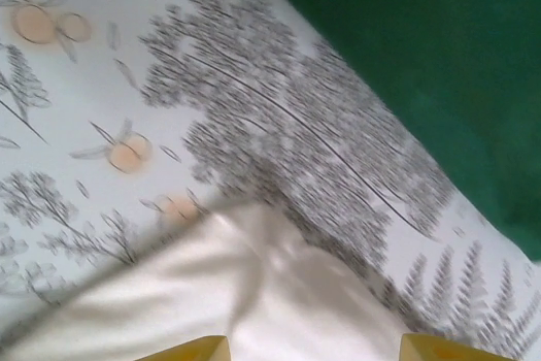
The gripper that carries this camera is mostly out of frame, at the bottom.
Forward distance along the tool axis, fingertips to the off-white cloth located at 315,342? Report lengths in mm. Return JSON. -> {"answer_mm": 78}
